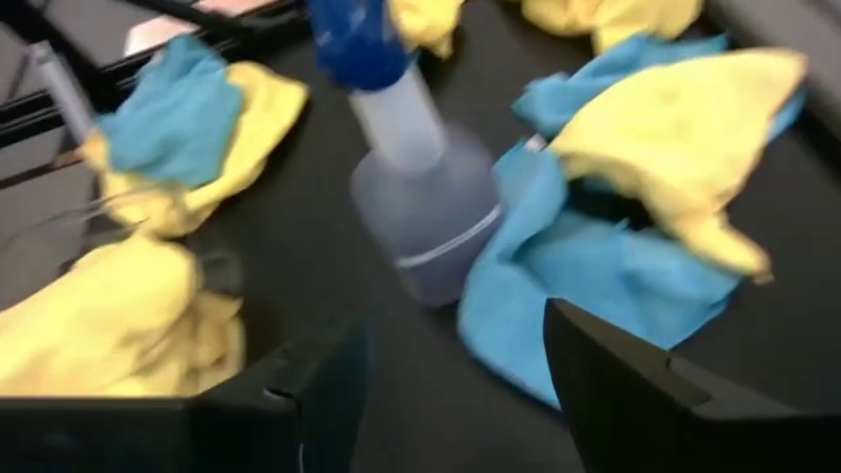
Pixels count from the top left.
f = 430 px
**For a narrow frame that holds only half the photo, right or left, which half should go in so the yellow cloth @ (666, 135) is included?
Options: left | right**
right

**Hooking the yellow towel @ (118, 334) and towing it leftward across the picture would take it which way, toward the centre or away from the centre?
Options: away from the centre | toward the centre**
away from the centre

